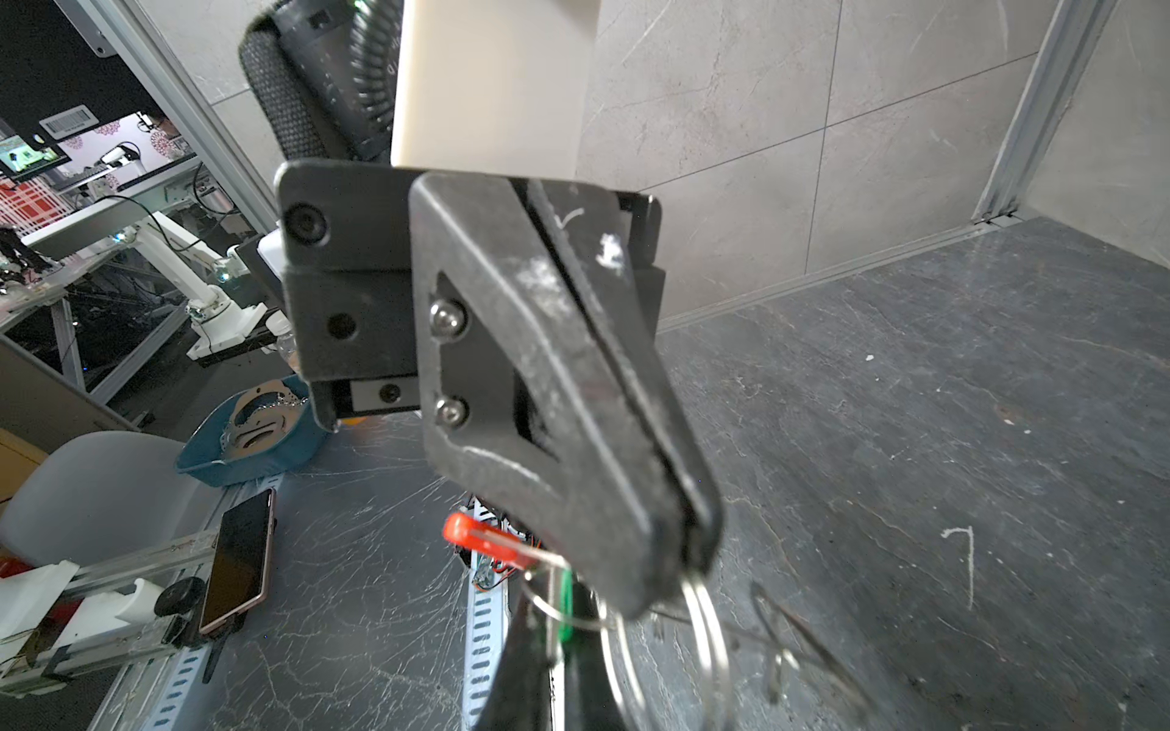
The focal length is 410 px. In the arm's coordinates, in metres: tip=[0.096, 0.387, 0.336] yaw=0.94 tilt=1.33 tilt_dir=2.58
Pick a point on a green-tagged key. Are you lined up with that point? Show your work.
Green-tagged key: pixel (565, 607)
Spot straight below the gripper: below the image
Offset right in the image ≈ 0.005 m
Offset up in the image ≈ -0.007 m (measured in the arm's xy plane; from this camera angle, the point appears above the landing spot)
Image right, in the arm's axes = (cos(yaw), sin(yaw)) = (cos(0.94), sin(0.94)) = (0.590, 0.808)
Image up, in the arm's axes = (-sin(yaw), cos(yaw)) = (-0.808, 0.590)
Move = offset right × image right + offset up × image up = 0.005 × (0.590, 0.808) + (-0.007) × (-0.808, 0.590) = (0.009, 0.000) m
Target = tip + move = (0.096, 0.387) + (0.009, 0.000) = (0.105, 0.387) m
Distance to move = √(0.009² + 0.000²) = 0.009 m
Lined up (within 0.02 m)? 0.009 < 0.02, so yes
